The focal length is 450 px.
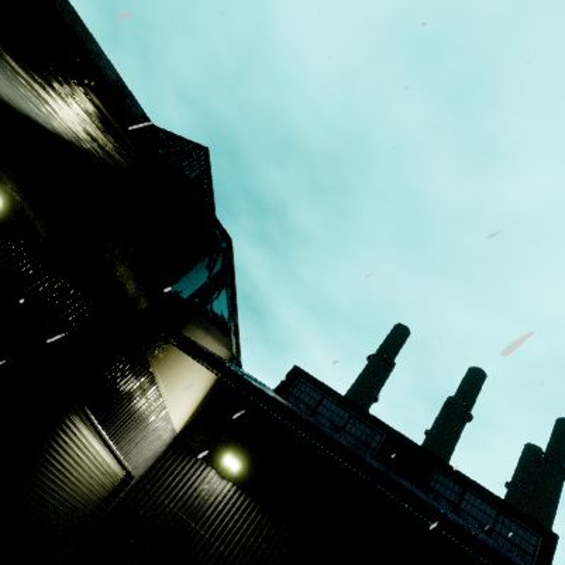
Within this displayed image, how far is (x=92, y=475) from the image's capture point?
10.8 meters

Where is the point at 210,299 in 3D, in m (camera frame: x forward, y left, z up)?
(10.93, 1.69, -0.42)

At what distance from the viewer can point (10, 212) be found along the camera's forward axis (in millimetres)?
10347

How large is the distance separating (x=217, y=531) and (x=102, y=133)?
9850 millimetres

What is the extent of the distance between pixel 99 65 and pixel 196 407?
10.1 metres

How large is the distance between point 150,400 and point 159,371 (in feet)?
2.87

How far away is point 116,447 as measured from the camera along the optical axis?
10.7 m

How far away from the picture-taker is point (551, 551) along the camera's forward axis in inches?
555

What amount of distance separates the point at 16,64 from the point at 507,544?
1821cm

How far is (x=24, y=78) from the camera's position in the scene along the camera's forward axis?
7.99 metres

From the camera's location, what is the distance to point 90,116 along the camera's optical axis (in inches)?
297

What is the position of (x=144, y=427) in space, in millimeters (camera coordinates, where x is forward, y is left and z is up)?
(11366, 3374, -3588)

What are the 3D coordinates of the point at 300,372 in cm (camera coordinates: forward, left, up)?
(1805, -76, -364)

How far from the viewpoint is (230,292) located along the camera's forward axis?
37.2ft

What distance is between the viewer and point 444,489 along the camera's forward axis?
1544cm

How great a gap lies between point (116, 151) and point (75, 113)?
88 cm

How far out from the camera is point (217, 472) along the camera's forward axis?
12.7 m

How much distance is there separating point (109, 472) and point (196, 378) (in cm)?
302
